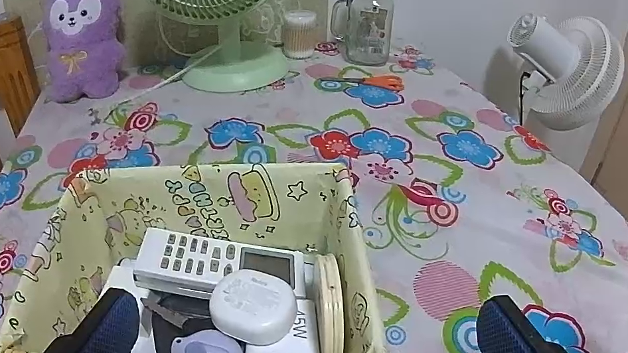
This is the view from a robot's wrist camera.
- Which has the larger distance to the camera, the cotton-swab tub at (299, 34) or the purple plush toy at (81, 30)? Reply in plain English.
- Looks like the cotton-swab tub.
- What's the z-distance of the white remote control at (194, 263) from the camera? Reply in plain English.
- Close to 0.271 m.
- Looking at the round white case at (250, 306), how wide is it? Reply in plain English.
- My estimate is 0.052 m.
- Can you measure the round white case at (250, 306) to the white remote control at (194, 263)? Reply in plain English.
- The distance is about 0.062 m.
